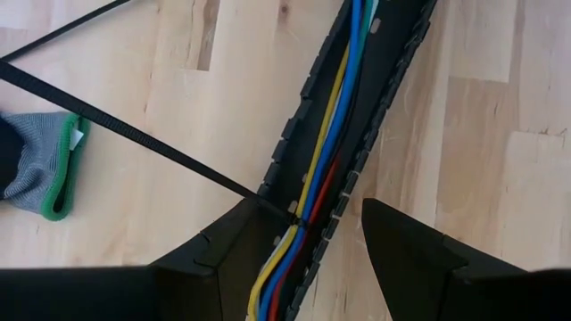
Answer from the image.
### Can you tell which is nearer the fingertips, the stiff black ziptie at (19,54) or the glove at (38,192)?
The glove.

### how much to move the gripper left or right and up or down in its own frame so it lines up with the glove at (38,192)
Left by 18.6 cm / down by 3.3 cm.

